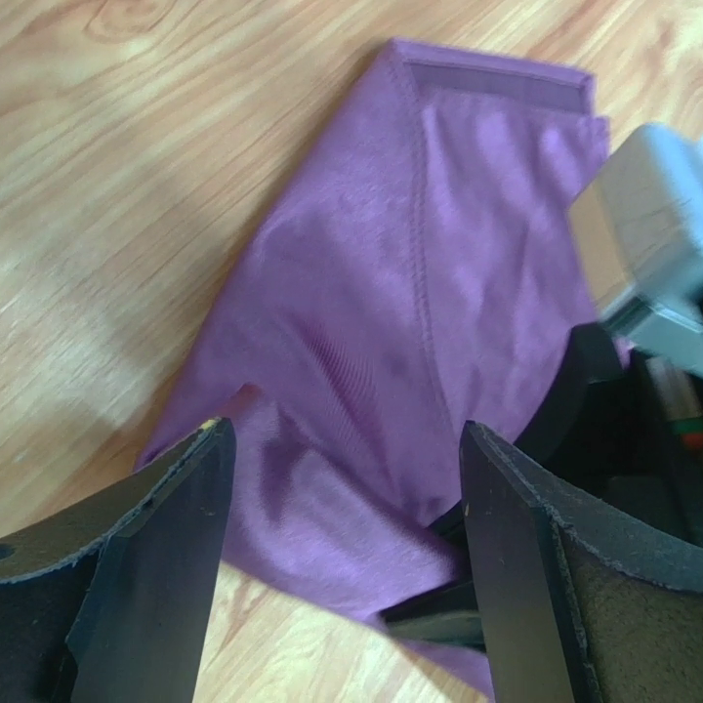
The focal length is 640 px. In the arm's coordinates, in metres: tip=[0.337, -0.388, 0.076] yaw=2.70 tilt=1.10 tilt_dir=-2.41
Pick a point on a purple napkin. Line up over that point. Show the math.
Purple napkin: pixel (403, 301)
Going straight down, the gripper lands at: (246, 432)
Offset right in the image ≈ 0.072 m
Offset up in the image ≈ 0.049 m
Image right, in the arm's axes = (cos(yaw), sin(yaw)) = (cos(2.70), sin(2.70)) = (-0.904, 0.427)
Image up, in the arm's axes = (-sin(yaw), cos(yaw)) = (-0.427, -0.904)
Move = offset right × image right + offset up × image up = 0.072 × (-0.904, 0.427) + 0.049 × (-0.427, -0.904) = (-0.086, -0.014) m
New position = tip + move = (0.337, -0.388) + (-0.086, -0.014) = (0.251, -0.402) m
Length of the move = √((-0.086)² + (-0.014)²) = 0.087 m
Lined up before moving (within 0.02 m)? 0.087 ≥ 0.02, so no
